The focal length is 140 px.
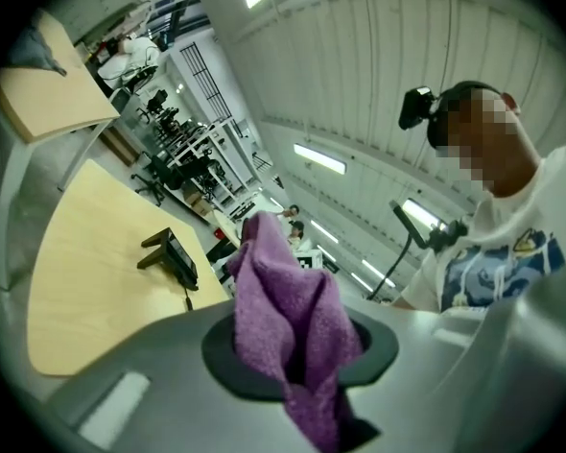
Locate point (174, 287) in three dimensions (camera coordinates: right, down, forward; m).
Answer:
(-0.299, 0.167, 0.335)

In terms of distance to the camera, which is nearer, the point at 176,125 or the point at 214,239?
the point at 214,239

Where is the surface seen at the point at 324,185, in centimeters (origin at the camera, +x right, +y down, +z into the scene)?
(93.4, -92.1, 311.9)

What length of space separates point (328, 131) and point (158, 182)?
2.574 meters

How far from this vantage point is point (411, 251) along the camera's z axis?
7.267ft

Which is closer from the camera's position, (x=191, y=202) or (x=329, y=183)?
(x=191, y=202)

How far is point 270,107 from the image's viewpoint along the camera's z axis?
94.55 inches

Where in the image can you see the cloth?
(293, 326)

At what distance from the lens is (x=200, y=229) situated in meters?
2.619

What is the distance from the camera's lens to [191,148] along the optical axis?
1.955 metres

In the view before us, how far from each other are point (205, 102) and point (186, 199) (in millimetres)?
5853

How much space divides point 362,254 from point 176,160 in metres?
4.973

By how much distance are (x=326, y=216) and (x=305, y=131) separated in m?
2.680

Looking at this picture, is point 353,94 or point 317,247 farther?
point 317,247

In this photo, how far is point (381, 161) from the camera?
1.420m

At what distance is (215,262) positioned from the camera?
6.965 ft

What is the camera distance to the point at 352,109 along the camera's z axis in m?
1.317

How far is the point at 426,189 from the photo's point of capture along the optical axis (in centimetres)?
115.8
